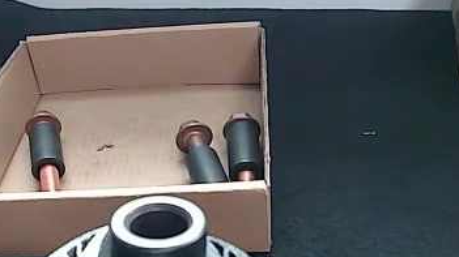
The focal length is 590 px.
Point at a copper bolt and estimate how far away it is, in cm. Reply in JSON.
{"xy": [194, 132], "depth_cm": 32.7}
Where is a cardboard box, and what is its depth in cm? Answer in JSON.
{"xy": [120, 89], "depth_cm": 39.3}
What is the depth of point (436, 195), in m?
0.30
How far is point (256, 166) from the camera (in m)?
0.30
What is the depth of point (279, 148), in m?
0.34
